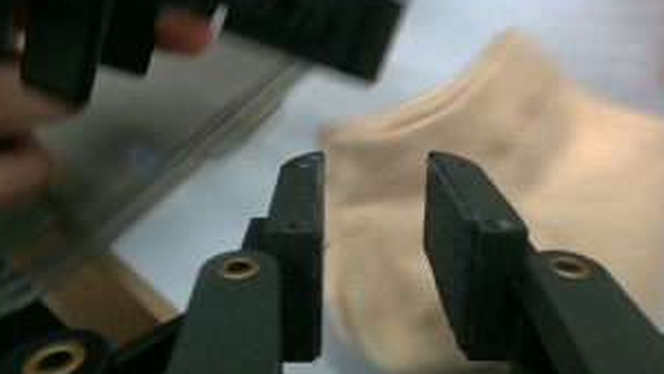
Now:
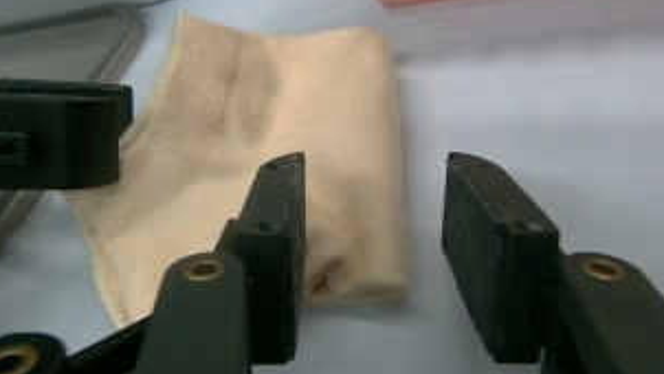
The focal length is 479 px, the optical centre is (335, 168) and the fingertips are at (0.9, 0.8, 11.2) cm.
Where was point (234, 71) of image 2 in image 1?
[535, 106]
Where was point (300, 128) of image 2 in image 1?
[578, 199]
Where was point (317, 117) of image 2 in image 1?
[603, 199]
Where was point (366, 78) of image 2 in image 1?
out of view
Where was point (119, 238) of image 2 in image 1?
[356, 207]
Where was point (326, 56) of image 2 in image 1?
[632, 139]
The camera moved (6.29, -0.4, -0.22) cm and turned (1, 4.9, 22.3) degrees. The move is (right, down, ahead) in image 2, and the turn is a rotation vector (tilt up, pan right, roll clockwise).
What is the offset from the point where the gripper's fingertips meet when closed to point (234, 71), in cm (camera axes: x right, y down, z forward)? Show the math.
Same point in image 1: (535, 106)
Lens distortion: small
Without the rotation = (535, 106) rotated by (-1, -4.9, -22.3) degrees = (454, 55)
Shift in x = 454 − 234 = 220 px
Pixels from centre = 454 − 335 = 119 px
Depth = (focal length × move right − pixels from centre × move ahead) / shift = (479 × 6.29 − 119 × (-0.22)) / 220 = (3012.91 − (-26.18)) / 220 = 3039.09 / 220 = 13.8 cm
Right of the camera = (x − centre x) × depth / focal length = (234 − 335) × 13.8 / 479 = -2.9 cm
Down from the camera = (y − centre y) × depth / focal length = (71 − 168) × 13.8 / 479 = -2.8 cm
Offset = (right, down, depth) − fingertips = (-2.9, -2.8, 13.8) − (0.9, 0.8, 11.2) = (-3.8, -3.6, 2.6) cm
Between the fingers? no
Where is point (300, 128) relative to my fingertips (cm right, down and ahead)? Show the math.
Same point in image 1: (578, 199)
Lens distortion: small
Without the rotation = (578, 199) rotated by (-1, -4.9, -22.3) degrees = (525, 123)
Shift in x = 525 − 300 = 225 px
Pixels from centre = 525 − 335 = 190 px
Depth = (focal length × move right − pixels from centre × move ahead) / shift = (479 × 6.29 − 190 × (-0.22)) / 225 = (3012.91 − (-41.8)) / 225 = 3054.71 / 225 = 13.6 cm
Right of the camera = (x − centre x) × depth / focal length = (300 − 335) × 13.6 / 479 = -1.0 cm
Down from the camera = (y − centre y) × depth / focal length = (128 − 168) × 13.6 / 479 = -1.1 cm
Offset = (right, down, depth) − fingertips = (-1.0, -1.1, 13.6) − (0.9, 0.8, 11.2) = (-1.9, -1.9, 2.4) cm
Between the fingers? no
